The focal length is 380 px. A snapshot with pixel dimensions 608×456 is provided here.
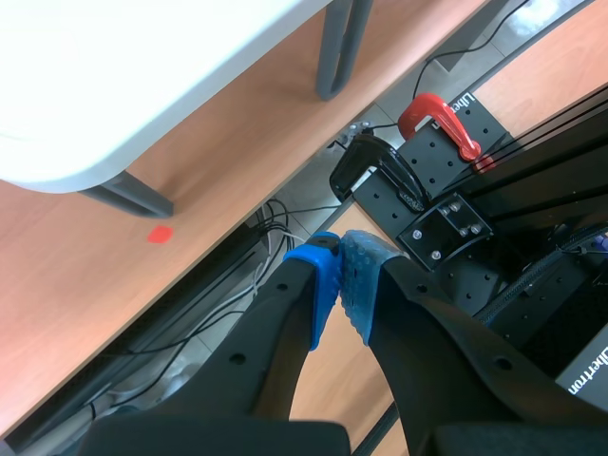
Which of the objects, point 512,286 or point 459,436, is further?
point 512,286

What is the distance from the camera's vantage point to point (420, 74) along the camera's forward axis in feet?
3.946

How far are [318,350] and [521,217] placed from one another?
242 millimetres

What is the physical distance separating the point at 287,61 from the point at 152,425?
18.37 inches

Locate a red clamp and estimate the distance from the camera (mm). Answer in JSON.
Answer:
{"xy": [442, 118], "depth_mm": 419}

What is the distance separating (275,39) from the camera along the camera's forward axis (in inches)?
9.30

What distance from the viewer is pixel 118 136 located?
208 millimetres

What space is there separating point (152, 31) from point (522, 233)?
33.3 cm

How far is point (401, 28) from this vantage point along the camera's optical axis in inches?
18.25

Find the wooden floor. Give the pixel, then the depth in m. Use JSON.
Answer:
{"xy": [115, 286], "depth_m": 0.414}

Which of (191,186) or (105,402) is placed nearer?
(191,186)

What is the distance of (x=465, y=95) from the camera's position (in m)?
0.439

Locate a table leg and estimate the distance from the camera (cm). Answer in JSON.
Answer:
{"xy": [337, 48], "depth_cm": 34.2}

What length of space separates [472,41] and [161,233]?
44.36 inches

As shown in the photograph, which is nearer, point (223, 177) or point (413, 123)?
point (223, 177)

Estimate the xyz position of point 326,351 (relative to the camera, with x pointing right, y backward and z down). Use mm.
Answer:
(22, -413, 129)

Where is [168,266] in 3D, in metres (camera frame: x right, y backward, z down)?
(-0.156, -0.420, 0.035)

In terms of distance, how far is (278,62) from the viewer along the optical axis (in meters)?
0.448

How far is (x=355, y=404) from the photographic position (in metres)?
0.413

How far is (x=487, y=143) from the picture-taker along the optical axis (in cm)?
43.4
